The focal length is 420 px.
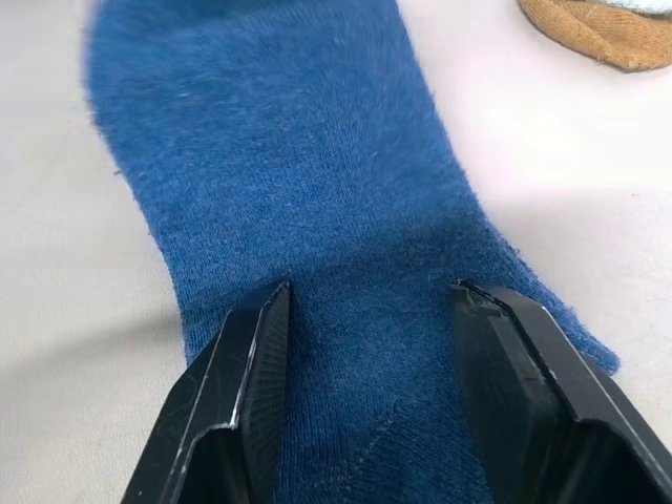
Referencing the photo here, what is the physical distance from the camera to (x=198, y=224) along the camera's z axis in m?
0.099

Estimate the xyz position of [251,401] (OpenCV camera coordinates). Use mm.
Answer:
(-12, 22, 62)

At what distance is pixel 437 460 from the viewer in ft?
0.273

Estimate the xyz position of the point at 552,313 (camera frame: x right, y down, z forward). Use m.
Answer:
(0.055, 0.015, 0.102)

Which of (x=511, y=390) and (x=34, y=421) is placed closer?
(x=511, y=390)

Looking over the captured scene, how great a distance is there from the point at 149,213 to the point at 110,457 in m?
0.055

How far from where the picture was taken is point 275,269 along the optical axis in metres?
0.097

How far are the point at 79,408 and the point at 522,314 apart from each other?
95 millimetres

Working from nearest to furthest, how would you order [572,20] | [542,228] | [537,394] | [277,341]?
[537,394] < [277,341] < [542,228] < [572,20]

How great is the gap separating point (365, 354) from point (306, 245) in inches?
1.14

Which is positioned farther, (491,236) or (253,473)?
(491,236)

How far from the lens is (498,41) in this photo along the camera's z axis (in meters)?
0.149

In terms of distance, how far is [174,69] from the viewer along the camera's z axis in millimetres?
111

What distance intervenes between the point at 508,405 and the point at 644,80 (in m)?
0.142

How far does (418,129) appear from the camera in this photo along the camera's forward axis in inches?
4.38

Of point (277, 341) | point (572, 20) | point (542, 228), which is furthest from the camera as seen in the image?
point (572, 20)

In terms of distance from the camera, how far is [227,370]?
65mm

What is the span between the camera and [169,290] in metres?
0.100

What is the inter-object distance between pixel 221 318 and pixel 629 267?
0.353ft

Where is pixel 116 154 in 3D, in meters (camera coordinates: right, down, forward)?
(-0.058, -0.026, 0.110)

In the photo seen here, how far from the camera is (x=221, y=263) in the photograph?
9.6cm

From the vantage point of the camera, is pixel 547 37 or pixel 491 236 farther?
pixel 547 37

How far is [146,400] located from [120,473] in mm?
15
